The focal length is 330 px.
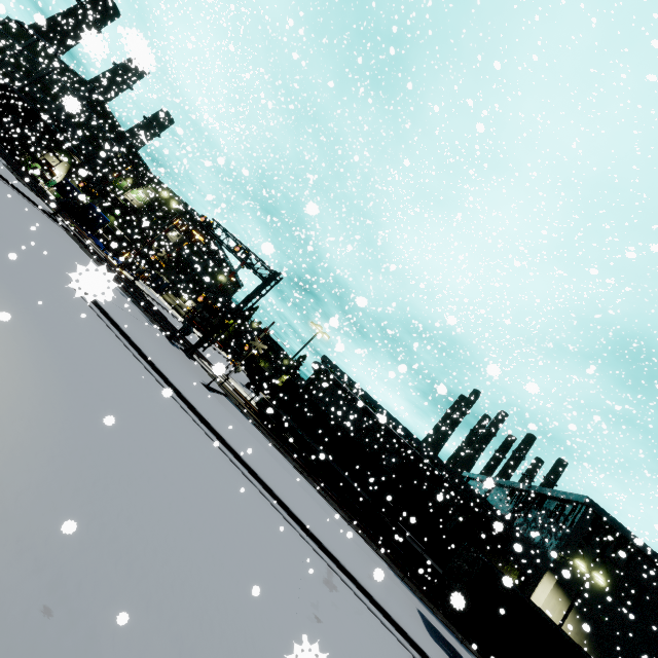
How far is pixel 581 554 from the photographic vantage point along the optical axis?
1198 inches

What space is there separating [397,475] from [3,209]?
36.3 meters

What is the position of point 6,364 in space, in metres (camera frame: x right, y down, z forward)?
(-5.63, 0.62, 5.75)

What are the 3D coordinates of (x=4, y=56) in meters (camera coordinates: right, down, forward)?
(-49.17, -41.38, 49.88)

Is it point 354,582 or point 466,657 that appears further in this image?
point 466,657

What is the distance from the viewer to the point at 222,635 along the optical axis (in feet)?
15.1

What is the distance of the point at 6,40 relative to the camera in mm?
51656

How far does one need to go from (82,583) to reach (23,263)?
473 inches

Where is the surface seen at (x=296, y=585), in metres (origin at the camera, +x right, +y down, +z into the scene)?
(-0.77, 6.08, 7.80)

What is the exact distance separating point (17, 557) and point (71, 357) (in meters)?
6.14

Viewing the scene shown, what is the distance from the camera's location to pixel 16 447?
14.4 feet

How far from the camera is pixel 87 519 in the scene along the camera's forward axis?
14.3 ft

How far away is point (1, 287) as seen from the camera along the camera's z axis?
8.27 metres

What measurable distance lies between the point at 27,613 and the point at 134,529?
202 centimetres

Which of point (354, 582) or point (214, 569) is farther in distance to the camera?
point (354, 582)

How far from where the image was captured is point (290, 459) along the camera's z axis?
22062 millimetres

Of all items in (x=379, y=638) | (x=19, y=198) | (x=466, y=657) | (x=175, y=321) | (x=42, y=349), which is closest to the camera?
(x=42, y=349)

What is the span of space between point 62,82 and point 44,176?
1759cm

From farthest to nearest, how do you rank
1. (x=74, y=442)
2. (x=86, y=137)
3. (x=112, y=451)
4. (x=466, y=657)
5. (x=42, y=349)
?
(x=86, y=137)
(x=466, y=657)
(x=42, y=349)
(x=112, y=451)
(x=74, y=442)

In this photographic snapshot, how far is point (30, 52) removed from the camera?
50344 mm

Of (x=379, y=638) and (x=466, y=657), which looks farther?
(x=466, y=657)

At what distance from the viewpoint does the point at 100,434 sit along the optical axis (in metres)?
6.31

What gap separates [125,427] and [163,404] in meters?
3.65
